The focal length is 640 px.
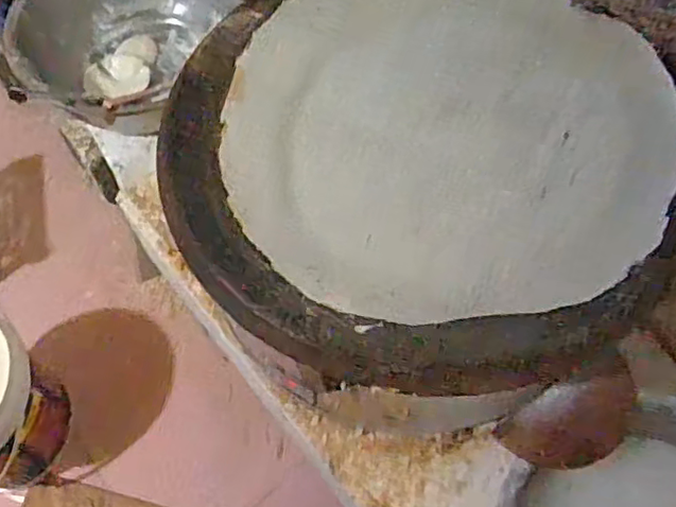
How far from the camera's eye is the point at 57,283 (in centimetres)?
158.3

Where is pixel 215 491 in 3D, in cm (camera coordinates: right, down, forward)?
(-25.3, 48.5, 131.1)

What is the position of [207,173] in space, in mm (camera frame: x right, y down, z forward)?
(-133, -81, 638)

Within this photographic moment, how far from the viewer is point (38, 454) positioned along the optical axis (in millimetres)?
1357

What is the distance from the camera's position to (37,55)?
1088 millimetres

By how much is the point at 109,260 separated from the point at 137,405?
0.392m

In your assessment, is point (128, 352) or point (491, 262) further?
point (128, 352)

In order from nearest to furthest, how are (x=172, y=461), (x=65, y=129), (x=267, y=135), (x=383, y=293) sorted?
(x=383, y=293) → (x=267, y=135) → (x=172, y=461) → (x=65, y=129)

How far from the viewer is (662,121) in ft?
2.102

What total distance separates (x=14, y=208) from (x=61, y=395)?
534mm

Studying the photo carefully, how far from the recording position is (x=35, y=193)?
163.9 cm

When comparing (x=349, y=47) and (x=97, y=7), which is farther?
(x=97, y=7)

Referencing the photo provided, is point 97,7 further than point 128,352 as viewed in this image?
No

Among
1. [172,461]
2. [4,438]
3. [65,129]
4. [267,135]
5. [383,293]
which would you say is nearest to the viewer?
[383,293]

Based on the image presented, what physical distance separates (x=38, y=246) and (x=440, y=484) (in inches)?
49.22

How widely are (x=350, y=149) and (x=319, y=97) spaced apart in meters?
0.068

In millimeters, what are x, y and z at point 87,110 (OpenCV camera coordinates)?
(-415, -236, 1027)

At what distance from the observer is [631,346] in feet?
2.990

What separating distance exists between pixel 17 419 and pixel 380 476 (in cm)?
68.9

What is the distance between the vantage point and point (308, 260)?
597mm

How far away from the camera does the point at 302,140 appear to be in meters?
0.646

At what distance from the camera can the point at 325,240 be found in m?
0.609

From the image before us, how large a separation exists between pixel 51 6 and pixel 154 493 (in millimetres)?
975
